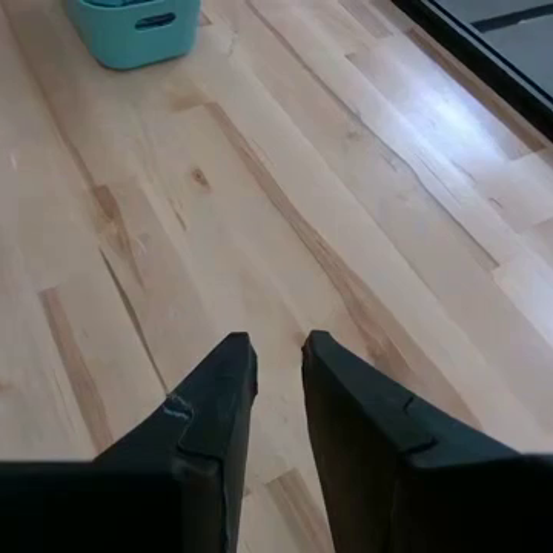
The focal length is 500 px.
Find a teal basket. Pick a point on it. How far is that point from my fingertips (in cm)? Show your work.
Where the fingertips would meet: at (283, 359), depth: about 10.9 cm
Teal basket: at (139, 33), depth: about 37.8 cm
Ahead = object depth - fingertip depth = 37.8 - 10.9 = 26.9 cm
Right of the fingertips: about -8.4 cm
Down from the fingertips: about -20.2 cm
Distance = sqrt(ahead^2 + right^2 + down^2) = sqrt(26.9^2 + (-8.4)^2 + (-20.2)^2) = 34.7 cm
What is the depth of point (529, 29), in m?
2.058
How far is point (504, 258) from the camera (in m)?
0.333
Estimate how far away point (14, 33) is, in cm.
42.6
